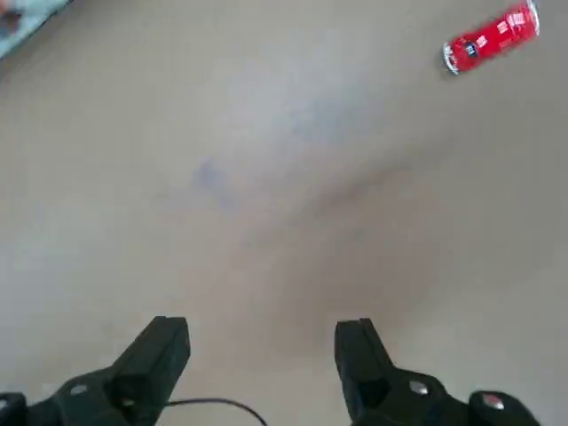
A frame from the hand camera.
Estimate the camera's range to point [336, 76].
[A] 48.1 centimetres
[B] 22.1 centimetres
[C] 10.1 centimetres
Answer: [A]
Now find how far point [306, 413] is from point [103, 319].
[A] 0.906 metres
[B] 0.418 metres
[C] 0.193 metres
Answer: [B]
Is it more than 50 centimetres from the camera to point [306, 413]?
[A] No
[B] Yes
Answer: [B]
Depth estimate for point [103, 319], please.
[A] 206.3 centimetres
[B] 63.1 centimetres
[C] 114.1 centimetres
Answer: [B]
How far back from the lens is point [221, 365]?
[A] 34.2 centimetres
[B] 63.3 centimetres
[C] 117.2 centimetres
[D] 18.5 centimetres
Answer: [B]
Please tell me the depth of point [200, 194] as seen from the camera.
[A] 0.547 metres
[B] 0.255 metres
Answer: [A]
